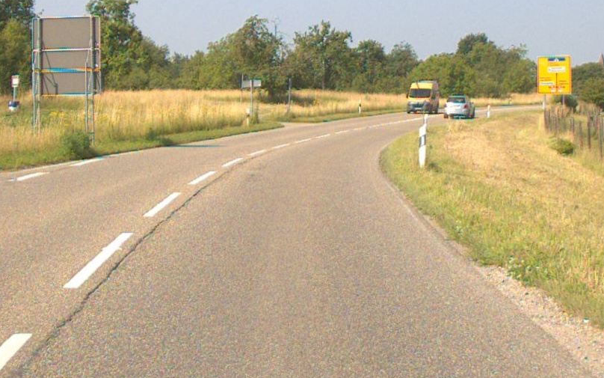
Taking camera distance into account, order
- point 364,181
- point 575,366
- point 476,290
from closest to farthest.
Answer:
point 575,366 → point 476,290 → point 364,181

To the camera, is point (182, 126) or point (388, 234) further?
point (182, 126)

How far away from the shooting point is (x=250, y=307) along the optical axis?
353 inches

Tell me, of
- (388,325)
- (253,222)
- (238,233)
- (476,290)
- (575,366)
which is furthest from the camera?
(253,222)

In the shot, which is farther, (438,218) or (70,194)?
(70,194)

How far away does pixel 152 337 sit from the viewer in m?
7.87

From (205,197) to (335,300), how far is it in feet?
30.9

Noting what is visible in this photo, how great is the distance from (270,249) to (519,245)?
2562 millimetres

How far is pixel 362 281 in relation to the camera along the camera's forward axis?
34.2 feet

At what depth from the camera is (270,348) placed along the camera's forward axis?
25.0 feet

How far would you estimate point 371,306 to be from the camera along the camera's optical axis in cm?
916

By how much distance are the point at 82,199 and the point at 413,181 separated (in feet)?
19.2

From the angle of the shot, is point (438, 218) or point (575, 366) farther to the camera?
point (438, 218)

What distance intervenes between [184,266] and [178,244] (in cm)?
163

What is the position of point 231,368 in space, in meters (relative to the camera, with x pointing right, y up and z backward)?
(-0.40, -0.97, -6.96)

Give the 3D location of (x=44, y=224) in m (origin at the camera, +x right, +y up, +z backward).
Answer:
(-3.12, -0.41, -14.60)

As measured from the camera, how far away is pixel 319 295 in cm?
964

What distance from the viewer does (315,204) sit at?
701 inches

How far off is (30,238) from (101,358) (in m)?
6.25

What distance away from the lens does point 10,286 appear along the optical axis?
32.2 ft

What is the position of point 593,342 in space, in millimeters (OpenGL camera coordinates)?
(1883, -940, -7931)

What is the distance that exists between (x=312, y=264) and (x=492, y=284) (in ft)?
5.98

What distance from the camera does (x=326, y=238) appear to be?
1347cm
